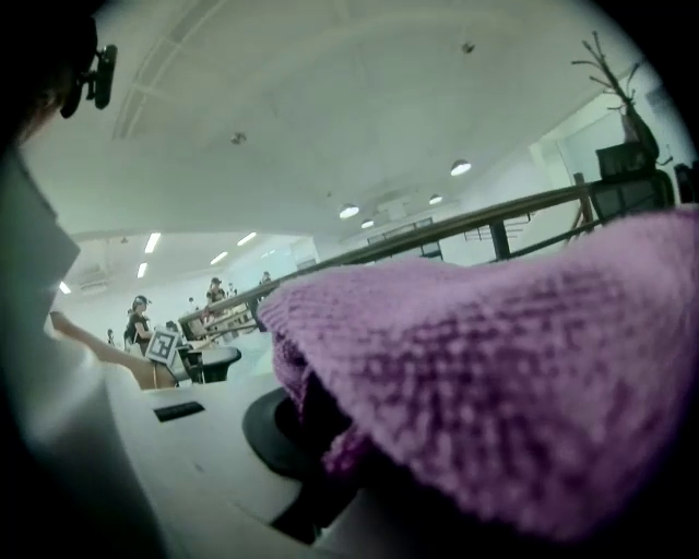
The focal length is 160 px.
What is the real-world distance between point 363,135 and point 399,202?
354.6cm

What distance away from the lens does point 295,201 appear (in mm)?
3896

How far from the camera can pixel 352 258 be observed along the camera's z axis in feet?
2.376

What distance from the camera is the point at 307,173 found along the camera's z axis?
131.70 inches

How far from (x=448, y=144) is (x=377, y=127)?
2.123 meters

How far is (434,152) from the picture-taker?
3475mm

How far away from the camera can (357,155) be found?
3.264 m

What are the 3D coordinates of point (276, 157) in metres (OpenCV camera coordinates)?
(-1.397, -2.276, 2.583)

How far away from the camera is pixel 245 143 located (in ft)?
6.548

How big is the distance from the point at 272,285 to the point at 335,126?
3120 mm

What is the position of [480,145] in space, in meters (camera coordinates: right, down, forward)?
(3.380, -3.441, 2.939)

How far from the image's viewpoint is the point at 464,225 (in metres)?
0.585

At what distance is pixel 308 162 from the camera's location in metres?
3.030

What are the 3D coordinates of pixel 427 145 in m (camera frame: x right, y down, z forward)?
(1.913, -3.270, 3.234)

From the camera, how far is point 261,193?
2.922 metres
